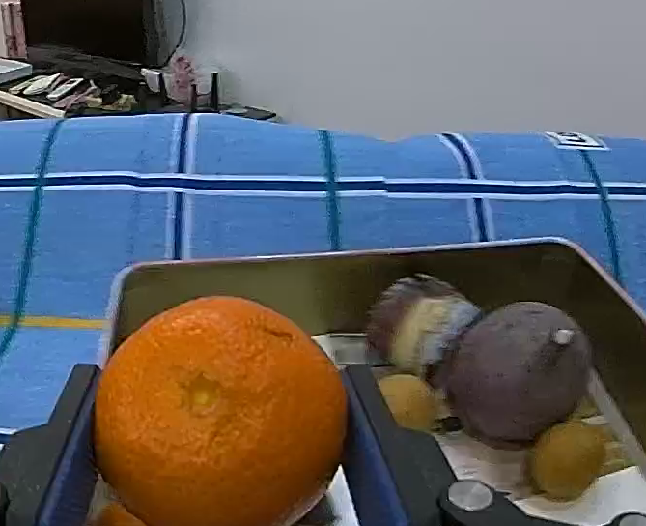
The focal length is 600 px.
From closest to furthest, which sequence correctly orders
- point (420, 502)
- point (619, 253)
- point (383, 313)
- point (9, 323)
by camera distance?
1. point (420, 502)
2. point (383, 313)
3. point (9, 323)
4. point (619, 253)

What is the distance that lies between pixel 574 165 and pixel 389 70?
1106 mm

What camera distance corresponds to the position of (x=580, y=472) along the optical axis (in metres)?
0.18

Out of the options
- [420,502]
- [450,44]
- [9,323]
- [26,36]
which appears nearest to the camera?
[420,502]

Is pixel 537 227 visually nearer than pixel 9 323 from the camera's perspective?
No

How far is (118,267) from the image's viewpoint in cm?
28.1

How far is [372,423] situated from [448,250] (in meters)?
0.16

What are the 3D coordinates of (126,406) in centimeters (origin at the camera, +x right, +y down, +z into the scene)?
(-3.2, 2.4, 9.2)

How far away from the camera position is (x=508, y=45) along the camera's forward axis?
1150 millimetres

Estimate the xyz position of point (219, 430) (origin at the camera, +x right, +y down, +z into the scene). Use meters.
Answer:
(-0.016, 0.027, 0.090)

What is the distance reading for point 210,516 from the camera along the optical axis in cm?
8.9

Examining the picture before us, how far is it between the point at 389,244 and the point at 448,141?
0.257ft

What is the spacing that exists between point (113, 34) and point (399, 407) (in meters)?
1.78

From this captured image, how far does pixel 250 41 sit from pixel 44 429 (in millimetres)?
1600

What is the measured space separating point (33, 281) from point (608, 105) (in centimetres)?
112.6

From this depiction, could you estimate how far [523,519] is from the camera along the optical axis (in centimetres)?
7.8

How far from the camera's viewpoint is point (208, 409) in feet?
0.30

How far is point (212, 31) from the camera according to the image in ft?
5.28

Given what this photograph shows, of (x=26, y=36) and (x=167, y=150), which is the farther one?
(x=26, y=36)

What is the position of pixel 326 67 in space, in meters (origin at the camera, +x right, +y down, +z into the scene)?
(0.019, -0.491, 1.446)

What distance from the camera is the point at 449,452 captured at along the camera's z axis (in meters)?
0.21

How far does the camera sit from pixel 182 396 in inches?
3.62
